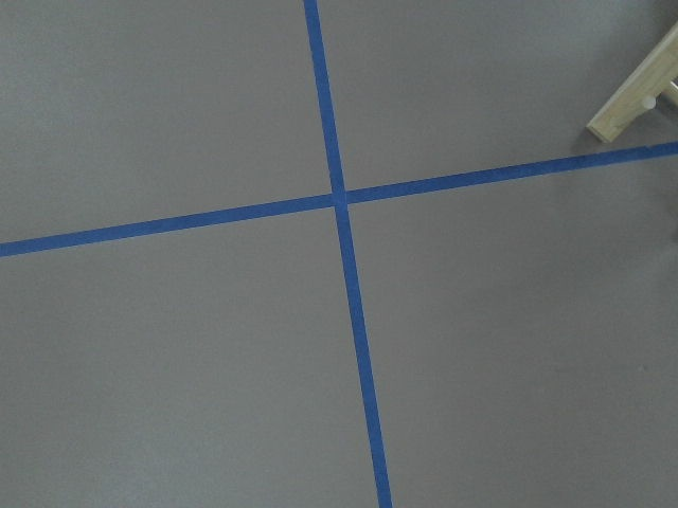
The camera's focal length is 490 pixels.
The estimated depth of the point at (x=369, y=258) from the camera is 375 millimeters.
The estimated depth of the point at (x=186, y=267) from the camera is 377 millimeters.
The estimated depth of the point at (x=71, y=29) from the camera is 375 millimeters.
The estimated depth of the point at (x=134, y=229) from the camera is 377 millimeters.
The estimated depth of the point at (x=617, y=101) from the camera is 358 millimeters.
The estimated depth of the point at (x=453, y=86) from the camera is 371 millimeters.
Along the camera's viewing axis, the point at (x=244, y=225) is 376 millimeters out.
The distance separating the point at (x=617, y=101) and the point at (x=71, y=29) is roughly 413 millimeters.
